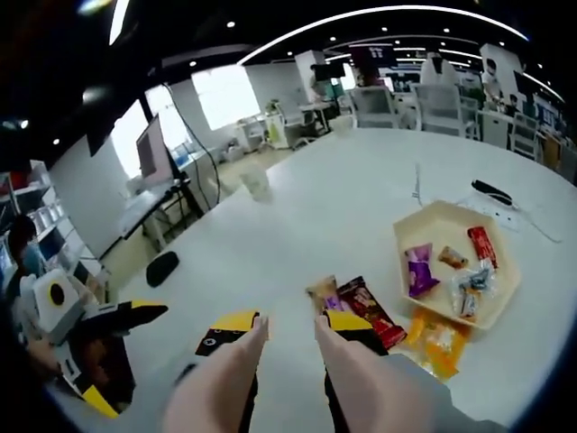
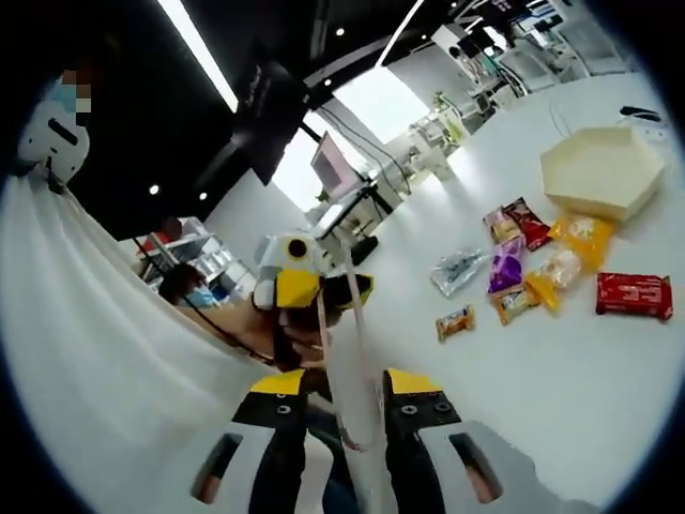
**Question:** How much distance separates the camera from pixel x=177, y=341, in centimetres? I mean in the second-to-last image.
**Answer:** approx. 21.1 centimetres

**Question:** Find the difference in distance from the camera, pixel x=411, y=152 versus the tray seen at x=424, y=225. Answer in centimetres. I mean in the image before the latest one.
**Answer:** approx. 23.7 centimetres

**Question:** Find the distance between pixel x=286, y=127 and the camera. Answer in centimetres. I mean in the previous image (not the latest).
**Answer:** approx. 336.9 centimetres

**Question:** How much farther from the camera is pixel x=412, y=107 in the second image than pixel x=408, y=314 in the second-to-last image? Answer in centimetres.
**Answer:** 381.0 centimetres

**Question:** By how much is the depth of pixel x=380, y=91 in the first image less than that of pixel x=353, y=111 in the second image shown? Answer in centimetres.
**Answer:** 273.6 centimetres

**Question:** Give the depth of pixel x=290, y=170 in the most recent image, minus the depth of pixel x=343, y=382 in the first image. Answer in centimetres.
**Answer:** 392.0 centimetres

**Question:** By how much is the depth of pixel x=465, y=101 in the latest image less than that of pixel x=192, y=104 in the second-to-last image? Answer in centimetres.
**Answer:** 111.0 centimetres

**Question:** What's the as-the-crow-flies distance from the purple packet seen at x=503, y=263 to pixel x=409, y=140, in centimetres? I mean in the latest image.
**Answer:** approx. 498.2 centimetres

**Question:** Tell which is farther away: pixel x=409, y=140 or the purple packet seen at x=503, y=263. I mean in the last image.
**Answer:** pixel x=409, y=140

